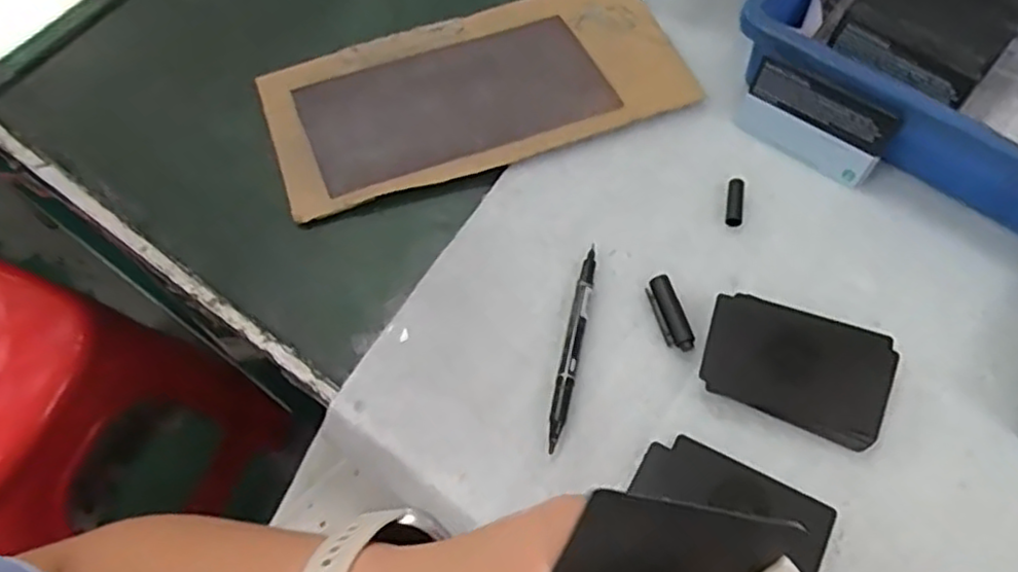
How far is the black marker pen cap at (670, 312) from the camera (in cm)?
40.9
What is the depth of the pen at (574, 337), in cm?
40.4
